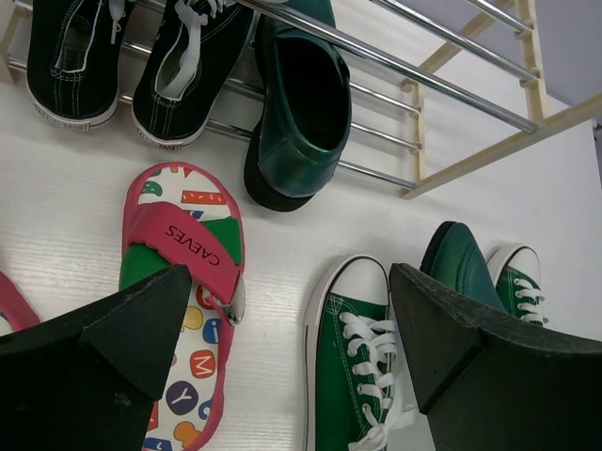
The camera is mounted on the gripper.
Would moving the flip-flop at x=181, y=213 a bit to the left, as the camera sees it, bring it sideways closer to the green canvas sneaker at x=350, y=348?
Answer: No
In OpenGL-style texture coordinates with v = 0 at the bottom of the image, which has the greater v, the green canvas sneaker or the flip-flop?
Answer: The flip-flop
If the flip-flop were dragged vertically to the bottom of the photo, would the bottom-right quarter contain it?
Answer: No
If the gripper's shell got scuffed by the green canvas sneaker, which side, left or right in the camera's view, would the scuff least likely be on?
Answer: Left
